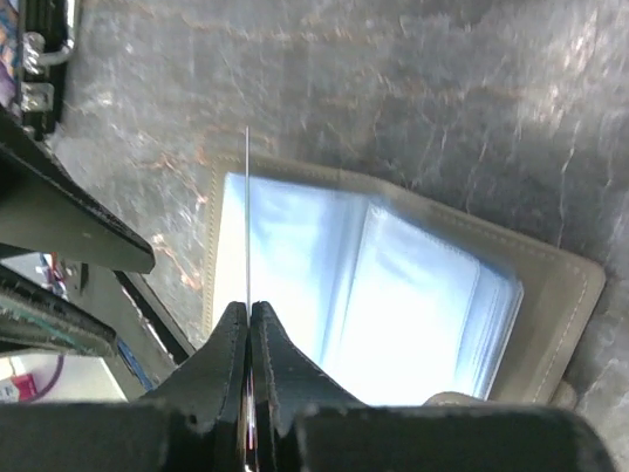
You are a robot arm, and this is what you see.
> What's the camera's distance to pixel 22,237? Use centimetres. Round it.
Approximately 18 centimetres.
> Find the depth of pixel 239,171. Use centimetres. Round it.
Estimated at 21 centimetres.
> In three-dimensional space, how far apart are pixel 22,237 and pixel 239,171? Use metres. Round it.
Close to 0.09 metres.
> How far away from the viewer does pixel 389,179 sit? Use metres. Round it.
Close to 0.21 metres.
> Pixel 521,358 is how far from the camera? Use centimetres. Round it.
It's 17 centimetres away.
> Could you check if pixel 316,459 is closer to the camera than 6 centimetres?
yep
